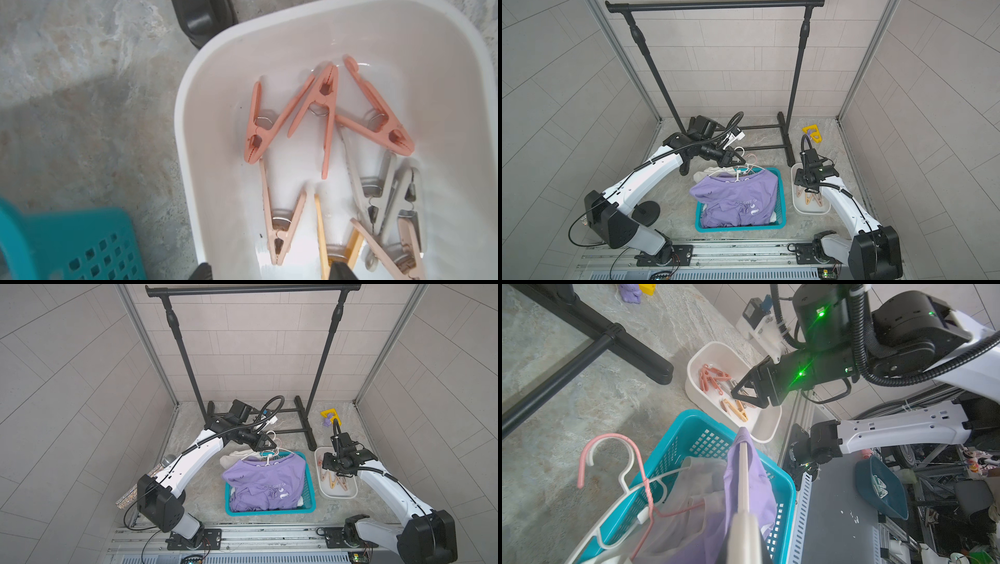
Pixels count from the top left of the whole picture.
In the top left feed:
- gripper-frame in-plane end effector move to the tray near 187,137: Left 5.0 cm; up 3.0 cm.
